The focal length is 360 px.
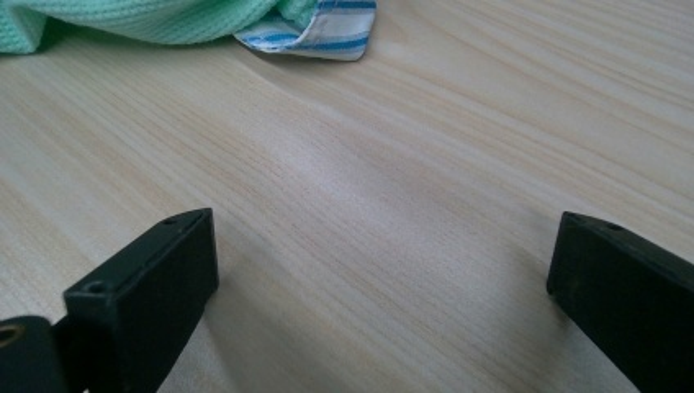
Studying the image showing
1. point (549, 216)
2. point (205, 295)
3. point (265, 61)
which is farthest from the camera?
point (265, 61)

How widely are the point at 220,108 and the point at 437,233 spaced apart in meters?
0.086

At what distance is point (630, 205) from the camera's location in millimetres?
109

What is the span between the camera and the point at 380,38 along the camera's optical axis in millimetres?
143

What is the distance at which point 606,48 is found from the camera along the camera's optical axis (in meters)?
0.141

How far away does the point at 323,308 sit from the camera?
0.312 feet

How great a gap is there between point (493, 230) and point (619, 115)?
0.069 metres

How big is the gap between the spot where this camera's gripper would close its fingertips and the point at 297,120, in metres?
0.044

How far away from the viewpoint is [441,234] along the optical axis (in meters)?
0.104

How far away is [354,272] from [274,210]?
0.031m

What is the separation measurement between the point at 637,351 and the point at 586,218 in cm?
2.6

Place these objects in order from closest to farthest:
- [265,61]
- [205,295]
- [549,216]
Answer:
[205,295] → [549,216] → [265,61]

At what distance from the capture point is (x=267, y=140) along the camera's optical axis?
4.74 inches

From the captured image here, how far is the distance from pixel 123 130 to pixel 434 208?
0.355 ft

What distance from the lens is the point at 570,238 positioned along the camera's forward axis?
77mm

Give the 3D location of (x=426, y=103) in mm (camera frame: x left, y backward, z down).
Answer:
(-29, -128, -33)

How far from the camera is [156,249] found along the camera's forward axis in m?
0.060

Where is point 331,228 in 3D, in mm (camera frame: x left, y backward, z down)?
(4, -106, 10)

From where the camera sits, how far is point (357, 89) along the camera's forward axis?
0.131m

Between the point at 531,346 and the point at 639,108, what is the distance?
3.82 inches

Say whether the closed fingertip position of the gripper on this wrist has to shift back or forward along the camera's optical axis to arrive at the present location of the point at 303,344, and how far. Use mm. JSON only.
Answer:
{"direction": "back", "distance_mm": 21}

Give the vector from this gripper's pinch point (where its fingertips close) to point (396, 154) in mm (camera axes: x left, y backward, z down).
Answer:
(-8, -5, -20)

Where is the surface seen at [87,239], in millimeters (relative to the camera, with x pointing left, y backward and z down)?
(76, -104, 13)

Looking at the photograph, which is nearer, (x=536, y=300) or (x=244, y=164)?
(x=536, y=300)

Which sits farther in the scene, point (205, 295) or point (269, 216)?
point (269, 216)

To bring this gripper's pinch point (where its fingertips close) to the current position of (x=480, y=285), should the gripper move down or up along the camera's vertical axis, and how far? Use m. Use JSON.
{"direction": "down", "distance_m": 0.018}
